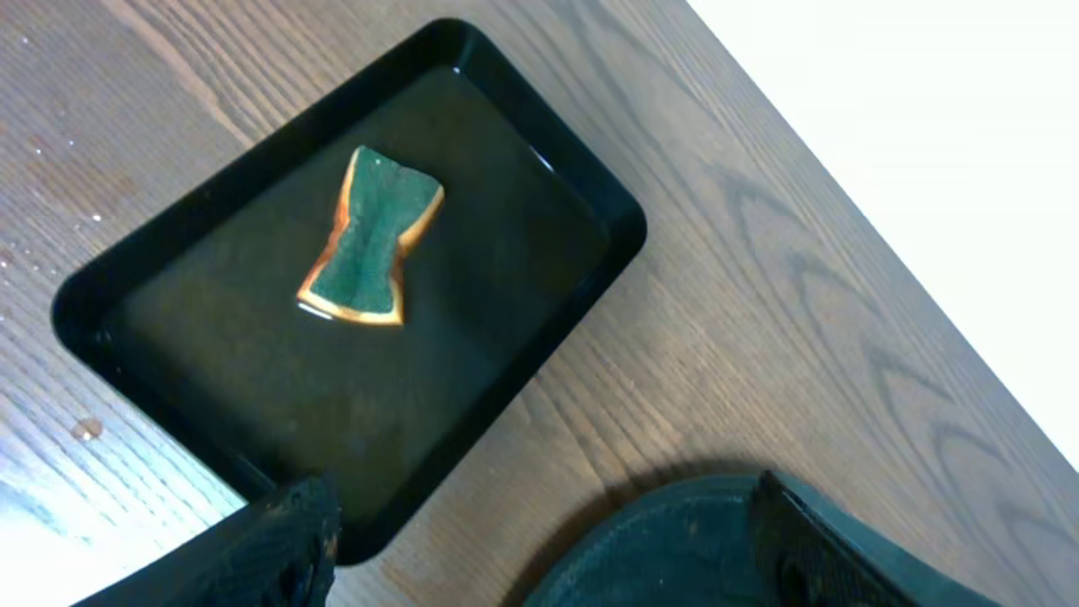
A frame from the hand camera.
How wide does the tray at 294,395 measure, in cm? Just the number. 27.5
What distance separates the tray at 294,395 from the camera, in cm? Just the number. 29.4
